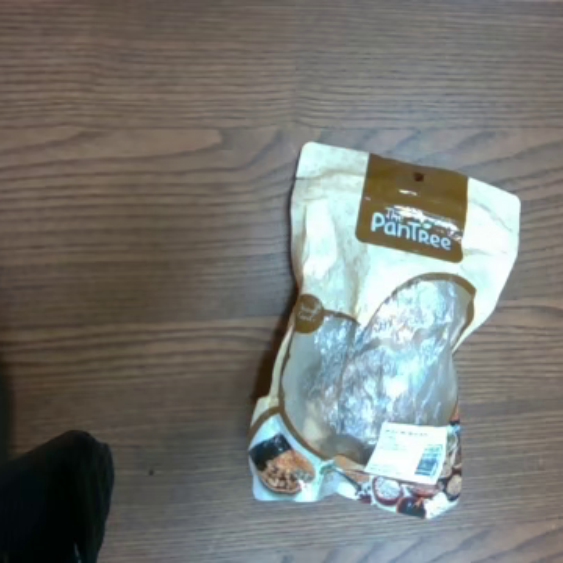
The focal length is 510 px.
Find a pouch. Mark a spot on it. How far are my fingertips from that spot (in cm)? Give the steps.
Where the fingertips would meet: at (343, 462), depth ≈ 9.5 cm
Pouch: at (383, 338), depth ≈ 30.8 cm
Ahead = object depth − fingertip depth = 30.8 − 9.5 = 21.3 cm
Right of the fingertips ≈ 2.2 cm
Down from the fingertips ≈ 0.0 cm
Straight-line distance = √(ahead² + right² + down²) = √(21.3² + 2.2² + 0.0²) = 21.4 cm
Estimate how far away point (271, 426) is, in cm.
30.4
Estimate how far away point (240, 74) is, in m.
0.328
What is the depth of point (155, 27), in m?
0.320
